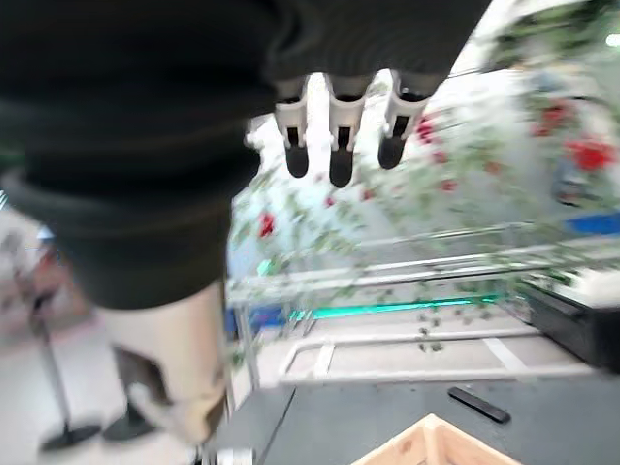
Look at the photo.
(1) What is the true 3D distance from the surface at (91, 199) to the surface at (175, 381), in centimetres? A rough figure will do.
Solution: 11 centimetres.
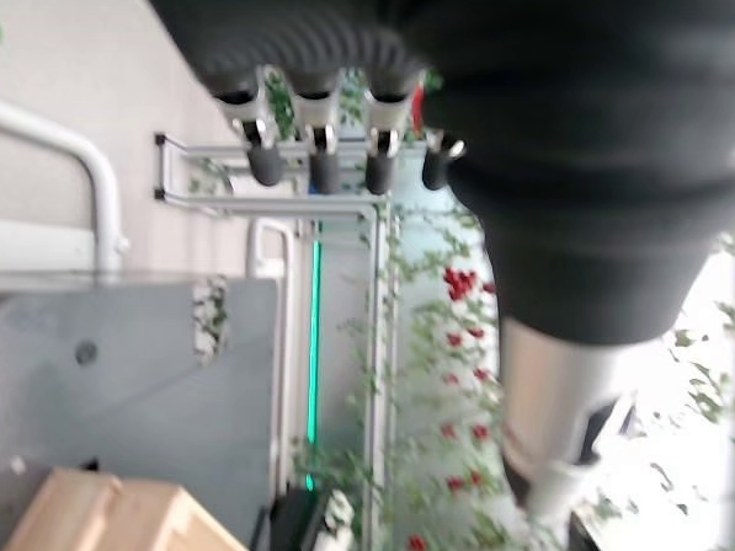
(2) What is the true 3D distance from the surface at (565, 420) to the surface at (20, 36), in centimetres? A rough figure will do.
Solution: 94 centimetres.
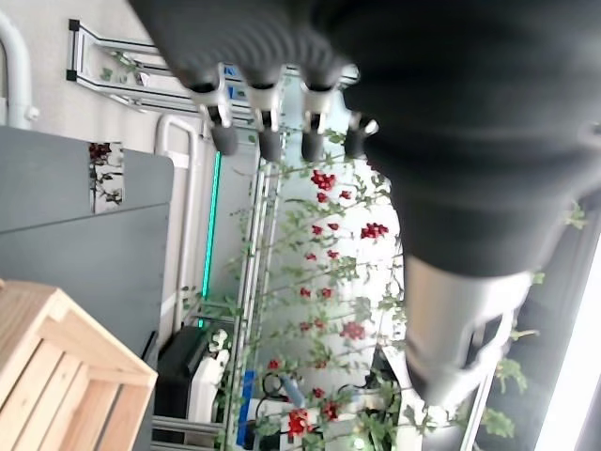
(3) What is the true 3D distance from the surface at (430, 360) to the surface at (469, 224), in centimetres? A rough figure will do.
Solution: 5 centimetres.
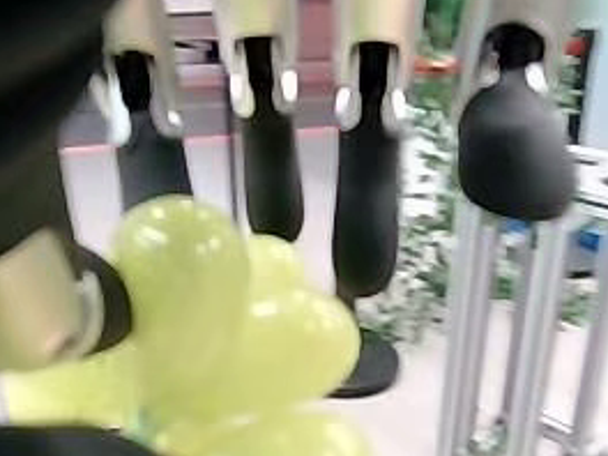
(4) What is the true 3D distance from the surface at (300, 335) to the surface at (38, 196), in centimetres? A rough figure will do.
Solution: 6 centimetres.
